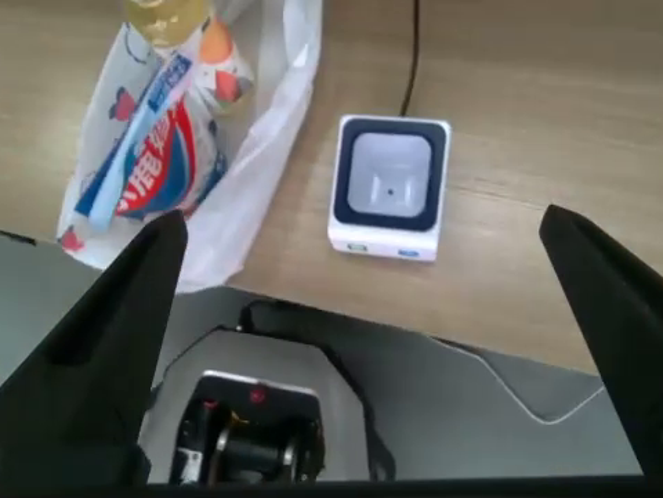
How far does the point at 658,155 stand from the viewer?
1.319 feet

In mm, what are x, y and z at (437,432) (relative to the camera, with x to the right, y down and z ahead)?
(250, 434, 1073)

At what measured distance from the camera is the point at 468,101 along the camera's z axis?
0.438 metres

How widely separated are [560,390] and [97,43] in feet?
3.676

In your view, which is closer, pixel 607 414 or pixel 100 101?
pixel 100 101

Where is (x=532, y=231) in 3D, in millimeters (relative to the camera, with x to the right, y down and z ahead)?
(180, -15, 407)

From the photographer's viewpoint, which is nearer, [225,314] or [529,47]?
[529,47]

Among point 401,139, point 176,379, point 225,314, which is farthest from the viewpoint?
point 225,314

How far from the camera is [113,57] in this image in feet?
1.290

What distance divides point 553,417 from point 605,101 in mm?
855

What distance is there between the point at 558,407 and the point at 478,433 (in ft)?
0.633

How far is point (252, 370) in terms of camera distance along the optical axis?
36.70 inches

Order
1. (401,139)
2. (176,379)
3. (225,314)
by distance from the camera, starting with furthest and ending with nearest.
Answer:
1. (225,314)
2. (176,379)
3. (401,139)

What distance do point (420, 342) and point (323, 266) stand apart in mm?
745

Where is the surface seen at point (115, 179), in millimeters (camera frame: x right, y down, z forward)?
(-150, -49, 312)

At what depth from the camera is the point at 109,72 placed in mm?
393

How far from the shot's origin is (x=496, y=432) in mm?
1055

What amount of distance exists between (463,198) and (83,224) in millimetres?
339

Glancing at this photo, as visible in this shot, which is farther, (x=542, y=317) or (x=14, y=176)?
(x=14, y=176)

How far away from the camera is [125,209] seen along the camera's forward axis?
38.2 centimetres

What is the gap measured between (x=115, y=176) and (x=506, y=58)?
0.370 metres

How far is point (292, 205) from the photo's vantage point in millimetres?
448

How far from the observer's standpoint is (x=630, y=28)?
16.77 inches
